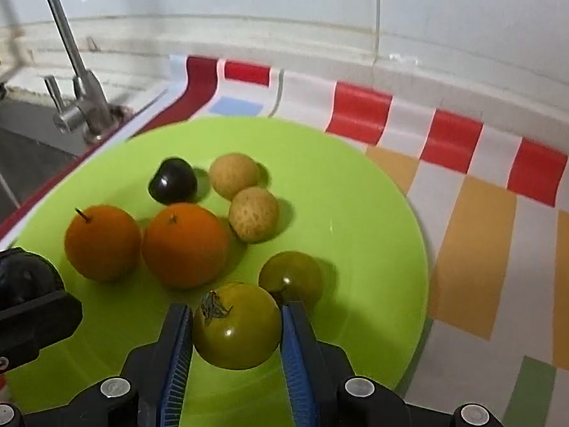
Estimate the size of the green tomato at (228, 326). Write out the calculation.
True size ≈ 2.6 cm
Endpoints: (192, 326), (281, 326)
Apparent size = 281 - 192 = 89 px
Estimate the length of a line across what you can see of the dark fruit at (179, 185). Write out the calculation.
True size ≈ 2.6 cm
Endpoints: (156, 172), (195, 195)
Apparent size = √((195 - 156)² + (195 - 172)²) = 45 px
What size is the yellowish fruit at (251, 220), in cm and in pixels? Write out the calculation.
True size ≈ 2.8 cm
Endpoints: (247, 243), (259, 187)
Apparent size = √((259 - 247)² + (243 - 187)²) = 57 px
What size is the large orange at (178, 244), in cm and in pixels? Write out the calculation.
True size ≈ 4.0 cm
Endpoints: (142, 240), (227, 251)
Apparent size = √((227 - 142)² + (251 - 240)²) = 86 px
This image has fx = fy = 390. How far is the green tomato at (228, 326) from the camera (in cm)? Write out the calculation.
Depth = focal length × true size / apparent size = 390 × 2.6 / 89 = 11.4 cm
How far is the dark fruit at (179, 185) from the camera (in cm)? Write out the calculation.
Depth = focal length × true size / apparent size = 390 × 2.6 / 45 = 22.5 cm
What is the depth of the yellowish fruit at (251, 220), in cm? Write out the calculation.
Depth = focal length × true size / apparent size = 390 × 2.8 / 57 = 19.2 cm
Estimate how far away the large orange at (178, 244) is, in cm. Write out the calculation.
Depth = focal length × true size / apparent size = 390 × 4.0 / 86 = 18.1 cm
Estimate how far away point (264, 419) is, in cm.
13.0
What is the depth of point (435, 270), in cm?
17.7
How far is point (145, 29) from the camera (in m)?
0.347
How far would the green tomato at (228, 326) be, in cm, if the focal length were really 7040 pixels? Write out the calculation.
Depth = focal length × true size / apparent size = 7040 × 2.6 / 89 = 205.7 cm
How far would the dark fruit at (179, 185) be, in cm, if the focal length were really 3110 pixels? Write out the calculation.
Depth = focal length × true size / apparent size = 3110 × 2.6 / 45 = 179.7 cm
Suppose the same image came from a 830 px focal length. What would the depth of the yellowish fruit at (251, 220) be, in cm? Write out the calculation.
Depth = focal length × true size / apparent size = 830 × 2.8 / 57 = 40.8 cm
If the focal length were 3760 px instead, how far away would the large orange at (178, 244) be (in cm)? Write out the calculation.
Depth = focal length × true size / apparent size = 3760 × 4.0 / 86 = 174.9 cm
